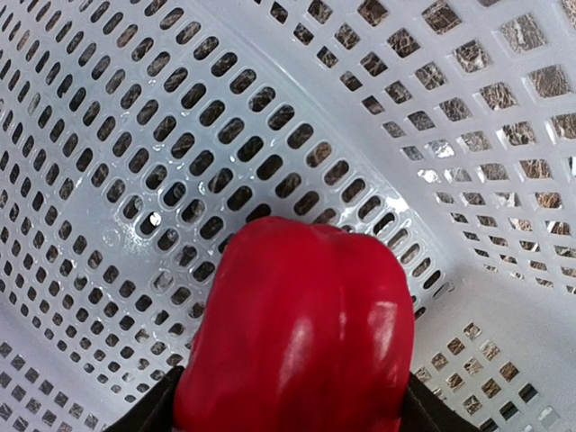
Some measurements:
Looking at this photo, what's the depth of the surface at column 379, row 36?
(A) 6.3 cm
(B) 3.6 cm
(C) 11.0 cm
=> (A) 6.3 cm
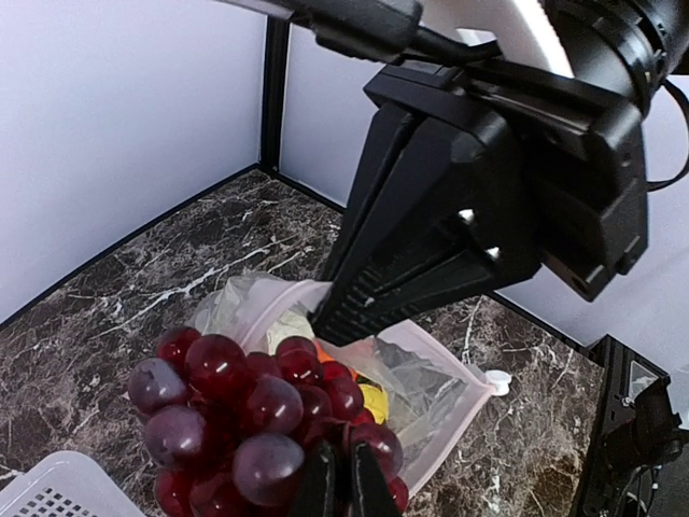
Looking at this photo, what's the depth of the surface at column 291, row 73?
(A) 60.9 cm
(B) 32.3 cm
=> (A) 60.9 cm
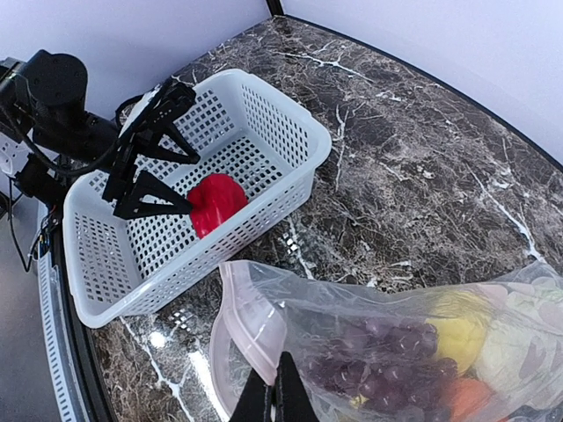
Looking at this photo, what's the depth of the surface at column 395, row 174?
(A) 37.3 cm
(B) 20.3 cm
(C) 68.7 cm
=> (A) 37.3 cm
